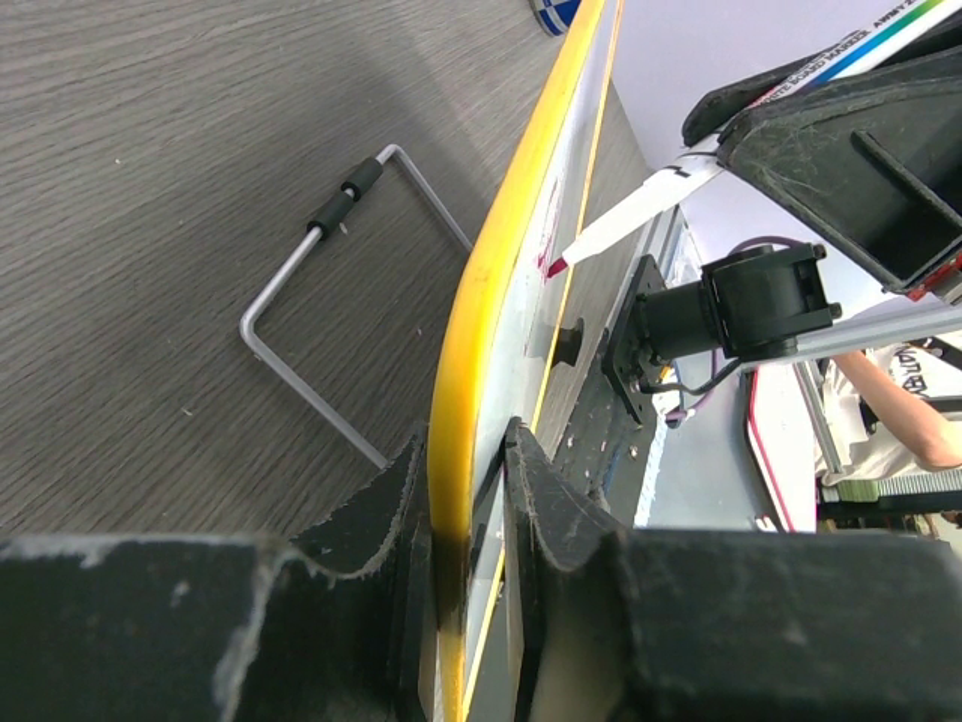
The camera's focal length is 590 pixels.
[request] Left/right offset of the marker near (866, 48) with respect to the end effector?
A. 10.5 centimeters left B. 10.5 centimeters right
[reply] B
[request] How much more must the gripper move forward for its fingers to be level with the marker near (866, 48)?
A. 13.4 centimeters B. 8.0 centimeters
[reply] B
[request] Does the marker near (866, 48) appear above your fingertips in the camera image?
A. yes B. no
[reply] A
